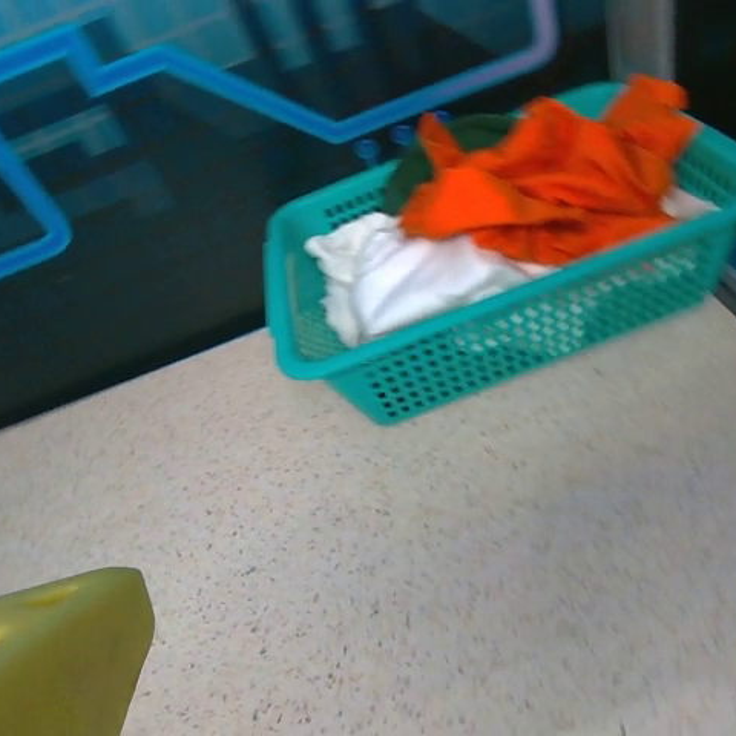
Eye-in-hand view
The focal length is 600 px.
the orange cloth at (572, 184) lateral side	Right
